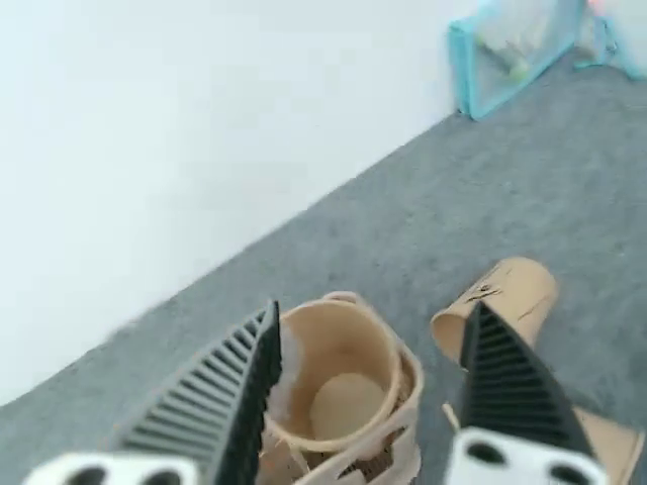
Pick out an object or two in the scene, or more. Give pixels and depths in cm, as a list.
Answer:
- white wall (152, 152): 40.9 cm

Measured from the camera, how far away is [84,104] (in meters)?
0.360

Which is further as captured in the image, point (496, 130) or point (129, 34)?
point (496, 130)

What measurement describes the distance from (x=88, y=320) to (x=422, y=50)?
46.8 cm

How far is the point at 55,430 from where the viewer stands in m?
0.425

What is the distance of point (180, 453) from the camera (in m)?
0.080

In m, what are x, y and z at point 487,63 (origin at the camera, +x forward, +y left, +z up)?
(0.550, -0.198, 0.220)

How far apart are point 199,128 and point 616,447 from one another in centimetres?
41.5

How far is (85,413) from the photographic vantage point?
42.8 cm

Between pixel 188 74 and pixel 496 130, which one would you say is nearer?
pixel 188 74

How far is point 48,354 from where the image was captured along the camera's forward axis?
464 millimetres

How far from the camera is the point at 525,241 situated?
42.9 cm

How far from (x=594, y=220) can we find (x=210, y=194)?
372 mm

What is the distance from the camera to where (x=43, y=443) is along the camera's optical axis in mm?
421

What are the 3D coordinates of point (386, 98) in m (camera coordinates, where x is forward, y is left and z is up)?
(0.531, -0.074, 0.172)

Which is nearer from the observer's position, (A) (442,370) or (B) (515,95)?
(A) (442,370)

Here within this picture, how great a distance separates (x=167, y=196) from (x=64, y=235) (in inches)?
3.74

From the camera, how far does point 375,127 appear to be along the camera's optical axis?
54.5 centimetres
